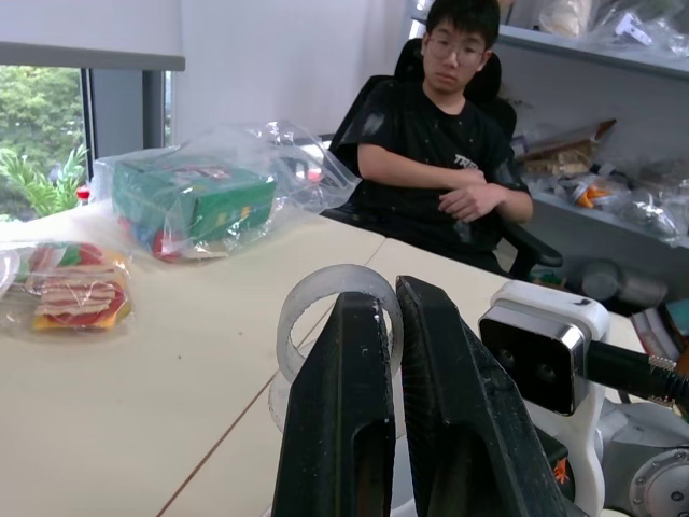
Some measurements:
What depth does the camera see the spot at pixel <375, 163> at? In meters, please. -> Approximately 1.063 m.
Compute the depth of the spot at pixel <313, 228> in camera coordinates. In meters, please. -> 0.664 m, roughly.
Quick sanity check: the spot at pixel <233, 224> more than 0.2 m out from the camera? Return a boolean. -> true
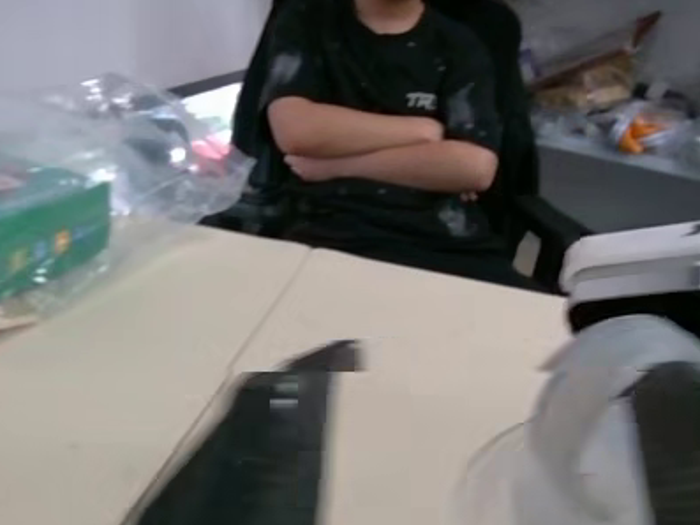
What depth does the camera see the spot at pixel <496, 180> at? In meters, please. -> Approximately 1.251 m.
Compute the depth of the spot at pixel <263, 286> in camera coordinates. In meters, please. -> 0.632 m, roughly.
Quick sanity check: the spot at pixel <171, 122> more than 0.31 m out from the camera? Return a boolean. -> true
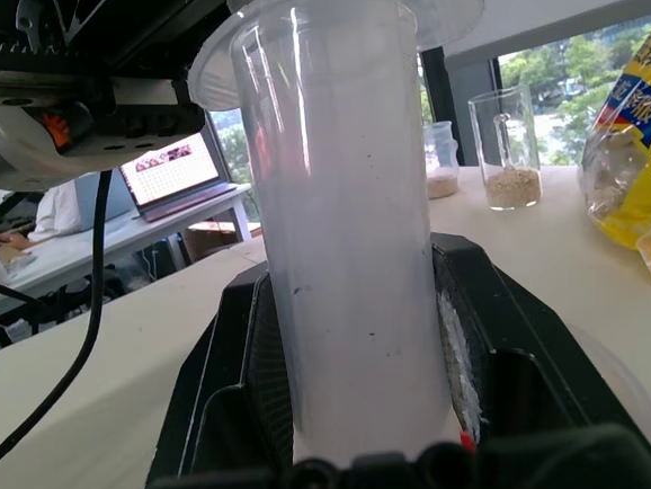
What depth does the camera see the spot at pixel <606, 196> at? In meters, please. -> Approximately 0.316 m.
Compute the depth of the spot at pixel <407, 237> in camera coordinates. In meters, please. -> 0.080 m, roughly.
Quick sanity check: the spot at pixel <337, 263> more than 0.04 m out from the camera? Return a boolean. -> true
